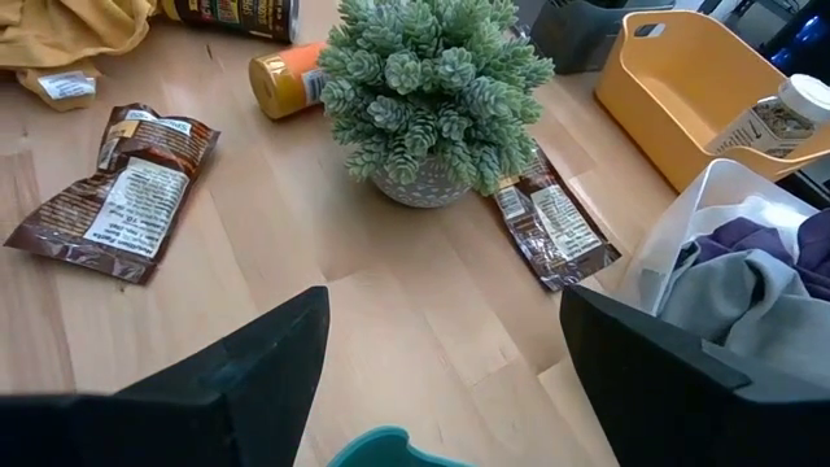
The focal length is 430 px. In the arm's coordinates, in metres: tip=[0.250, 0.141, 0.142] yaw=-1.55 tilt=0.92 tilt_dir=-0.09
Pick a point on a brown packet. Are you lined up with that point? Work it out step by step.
Brown packet: pixel (551, 222)
Where the gripper would land, going straight down: (386, 412)
Gap right in the picture ≈ 0.128 m
Gap up in the picture ≈ 0.148 m
Picture right, in the arm's axes = (cos(yaw), sin(yaw)) = (cos(-1.55), sin(-1.55)) = (0.021, -1.000)
Picture up, in the arm's axes = (-sin(yaw), cos(yaw)) = (1.000, 0.021)
Move = gap right × picture right + gap up × picture up = 0.128 × (0.021, -1.000) + 0.148 × (1.000, 0.021) = (0.151, -0.125) m
New position = tip + move = (0.250, 0.141) + (0.151, -0.125) = (0.401, 0.016) m
Distance to move = √(0.151² + (-0.125)²) = 0.196 m
Lined up (within 0.02 m)? 0.196 ≥ 0.02, so no
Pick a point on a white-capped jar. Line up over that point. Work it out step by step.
White-capped jar: pixel (785, 110)
Where the gripper would land, going straight down: (386, 412)
Gap right in the picture ≈ 0.312 m
Gap up in the picture ≈ 0.229 m
Picture right, in the arm's axes = (cos(yaw), sin(yaw)) = (cos(-1.55), sin(-1.55)) = (0.021, -1.000)
Picture up, in the arm's axes = (-sin(yaw), cos(yaw)) = (1.000, 0.021)
Move = gap right × picture right + gap up × picture up = 0.312 × (0.021, -1.000) + 0.229 × (1.000, 0.021) = (0.236, -0.307) m
New position = tip + move = (0.250, 0.141) + (0.236, -0.307) = (0.486, -0.166) m
Distance to move = √(0.236² + (-0.307)²) = 0.387 m
Lined up before moving (within 0.02 m)? 0.387 ≥ 0.02, so no
